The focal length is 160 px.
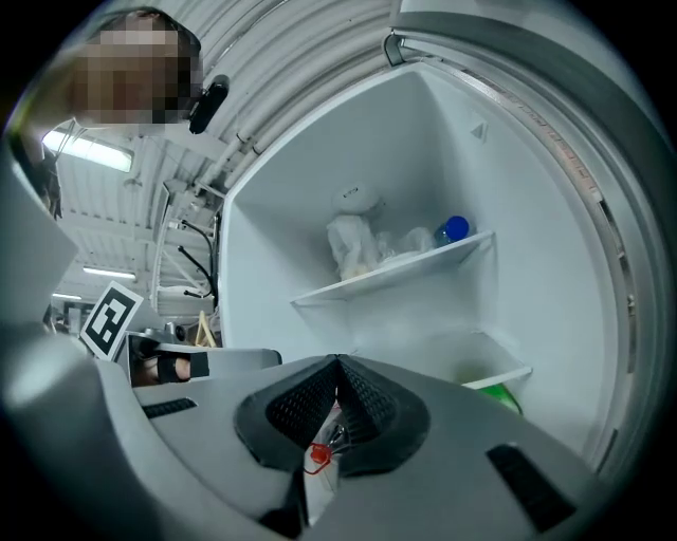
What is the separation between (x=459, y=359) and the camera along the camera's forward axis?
0.357 metres

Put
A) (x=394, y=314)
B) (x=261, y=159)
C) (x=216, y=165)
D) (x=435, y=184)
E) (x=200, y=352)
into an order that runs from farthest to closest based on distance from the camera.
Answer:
(x=216, y=165) > (x=394, y=314) > (x=435, y=184) > (x=261, y=159) > (x=200, y=352)

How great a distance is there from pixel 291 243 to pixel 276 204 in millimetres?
121

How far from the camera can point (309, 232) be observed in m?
0.480

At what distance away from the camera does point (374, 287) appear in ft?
1.578

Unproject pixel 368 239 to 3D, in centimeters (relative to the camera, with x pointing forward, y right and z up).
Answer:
(39.2, 7.9, 8.1)

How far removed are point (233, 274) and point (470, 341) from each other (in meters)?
0.608

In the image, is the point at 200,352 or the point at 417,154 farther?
the point at 417,154

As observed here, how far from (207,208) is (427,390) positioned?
2.156 meters

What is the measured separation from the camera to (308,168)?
0.277 m

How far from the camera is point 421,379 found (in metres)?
0.065

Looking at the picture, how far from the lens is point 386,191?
1.213 feet

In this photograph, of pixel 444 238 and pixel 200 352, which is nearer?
pixel 200 352

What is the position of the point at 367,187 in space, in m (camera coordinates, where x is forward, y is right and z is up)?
(0.346, 0.071, 0.197)

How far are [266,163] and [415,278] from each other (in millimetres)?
487

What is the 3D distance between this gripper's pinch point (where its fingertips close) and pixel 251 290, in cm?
24.2

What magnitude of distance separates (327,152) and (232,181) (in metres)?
1.508

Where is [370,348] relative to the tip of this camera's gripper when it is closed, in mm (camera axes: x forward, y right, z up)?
(411, 123, -213)

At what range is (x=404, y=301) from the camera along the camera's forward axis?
48.8cm

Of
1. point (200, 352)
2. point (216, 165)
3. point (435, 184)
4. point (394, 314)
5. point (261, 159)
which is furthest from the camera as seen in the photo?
point (216, 165)

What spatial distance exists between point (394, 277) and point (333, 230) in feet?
0.634

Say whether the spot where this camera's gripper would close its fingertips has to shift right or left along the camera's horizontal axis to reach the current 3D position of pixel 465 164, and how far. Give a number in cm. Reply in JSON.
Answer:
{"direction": "right", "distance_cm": 19.8}

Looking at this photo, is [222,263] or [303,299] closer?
[222,263]

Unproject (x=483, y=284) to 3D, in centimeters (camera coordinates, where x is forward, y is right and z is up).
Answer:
(26.0, 30.2, -2.7)

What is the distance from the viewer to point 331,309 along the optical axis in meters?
0.500

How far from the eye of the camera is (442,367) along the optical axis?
14.96 inches

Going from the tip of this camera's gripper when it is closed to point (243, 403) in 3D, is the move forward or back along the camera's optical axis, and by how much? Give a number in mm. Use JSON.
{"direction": "back", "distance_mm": 61}
